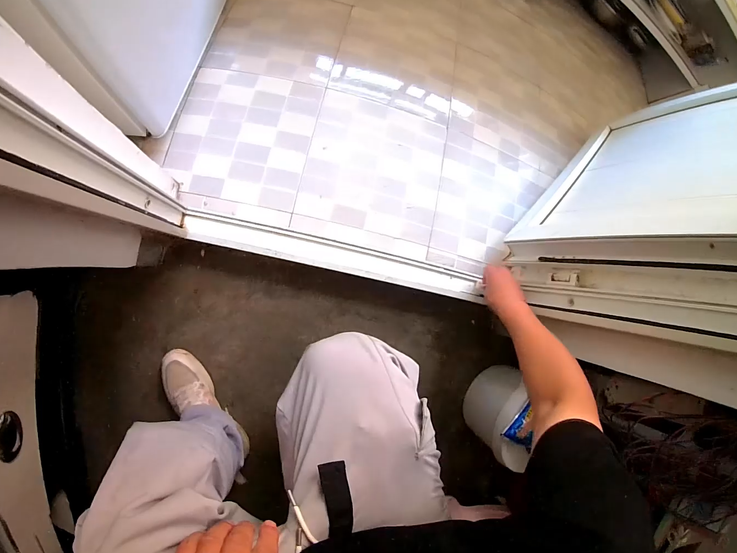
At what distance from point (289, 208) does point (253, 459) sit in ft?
1.883

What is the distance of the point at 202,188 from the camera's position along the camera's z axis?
1.996 ft

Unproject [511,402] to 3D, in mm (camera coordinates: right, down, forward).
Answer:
(289, 246, 602)

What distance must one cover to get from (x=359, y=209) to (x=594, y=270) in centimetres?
47.8

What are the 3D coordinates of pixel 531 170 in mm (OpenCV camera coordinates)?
(443, -288, 816)

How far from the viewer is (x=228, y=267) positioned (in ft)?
2.024

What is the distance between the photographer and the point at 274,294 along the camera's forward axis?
642 mm

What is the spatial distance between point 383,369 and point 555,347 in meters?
0.244

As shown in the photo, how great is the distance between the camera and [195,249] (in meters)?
0.598

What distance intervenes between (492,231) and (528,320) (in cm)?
33.1

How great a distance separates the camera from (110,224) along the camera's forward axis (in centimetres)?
34.7

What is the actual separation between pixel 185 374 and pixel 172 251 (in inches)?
9.50

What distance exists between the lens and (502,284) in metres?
0.618

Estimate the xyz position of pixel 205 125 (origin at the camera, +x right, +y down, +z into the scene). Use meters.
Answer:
(-0.336, -0.319, 0.602)

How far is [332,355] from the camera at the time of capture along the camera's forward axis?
0.401 m

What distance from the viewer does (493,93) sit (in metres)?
0.788

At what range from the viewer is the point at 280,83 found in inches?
25.23
